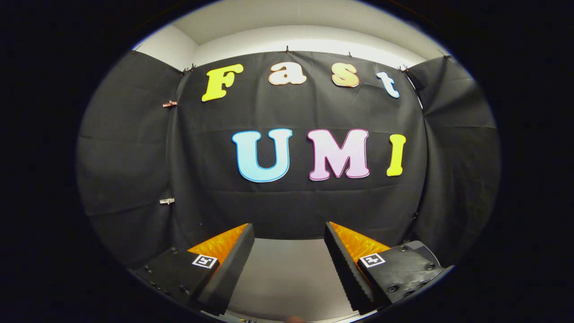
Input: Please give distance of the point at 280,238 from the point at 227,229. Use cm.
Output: 33 centimeters
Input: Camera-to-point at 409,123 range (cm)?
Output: 80 centimeters
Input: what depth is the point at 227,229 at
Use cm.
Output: 76 centimeters
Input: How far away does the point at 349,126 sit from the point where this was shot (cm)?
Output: 78 centimeters
